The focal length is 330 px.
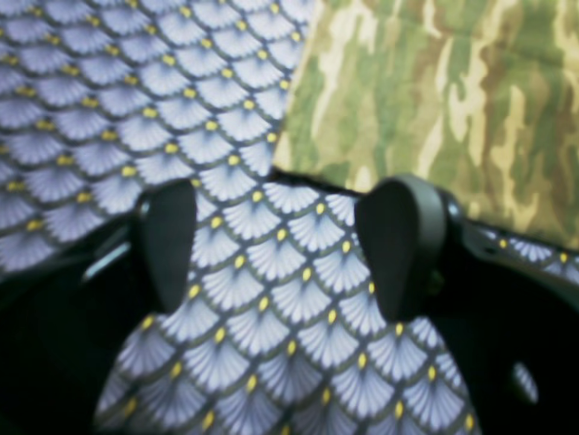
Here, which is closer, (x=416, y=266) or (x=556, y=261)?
(x=416, y=266)

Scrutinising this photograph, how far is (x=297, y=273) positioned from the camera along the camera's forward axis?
0.18 meters

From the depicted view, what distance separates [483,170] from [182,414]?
0.23m

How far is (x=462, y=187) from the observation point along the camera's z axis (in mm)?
209

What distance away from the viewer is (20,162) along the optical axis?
0.19 m

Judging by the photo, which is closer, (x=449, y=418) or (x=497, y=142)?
(x=449, y=418)

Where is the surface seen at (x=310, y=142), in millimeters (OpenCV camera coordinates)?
(13, -47, 206)

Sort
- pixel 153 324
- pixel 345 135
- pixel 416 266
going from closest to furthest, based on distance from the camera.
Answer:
1. pixel 416 266
2. pixel 153 324
3. pixel 345 135

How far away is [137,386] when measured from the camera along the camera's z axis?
0.16 metres

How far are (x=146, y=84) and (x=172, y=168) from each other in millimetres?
63

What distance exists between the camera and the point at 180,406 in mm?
160

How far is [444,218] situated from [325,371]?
0.13 meters

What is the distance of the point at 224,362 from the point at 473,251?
140 mm

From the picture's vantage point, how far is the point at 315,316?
0.589 ft

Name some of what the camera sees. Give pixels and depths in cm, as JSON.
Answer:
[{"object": "cloth", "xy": [75, 108], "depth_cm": 20.2}]

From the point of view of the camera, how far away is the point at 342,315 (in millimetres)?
181

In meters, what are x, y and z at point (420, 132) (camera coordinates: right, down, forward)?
(0.086, -0.056, 0.217)

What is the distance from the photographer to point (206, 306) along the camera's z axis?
0.577ft
